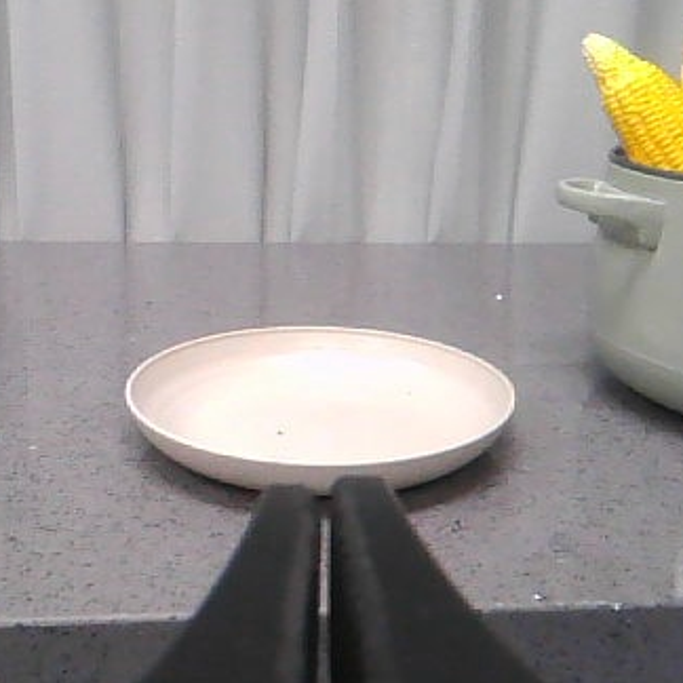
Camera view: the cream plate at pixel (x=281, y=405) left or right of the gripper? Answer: left
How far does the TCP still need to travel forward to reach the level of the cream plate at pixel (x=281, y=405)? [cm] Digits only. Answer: 38.5
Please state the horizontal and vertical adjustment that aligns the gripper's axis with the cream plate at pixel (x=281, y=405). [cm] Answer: left 1.7, then down 18.7
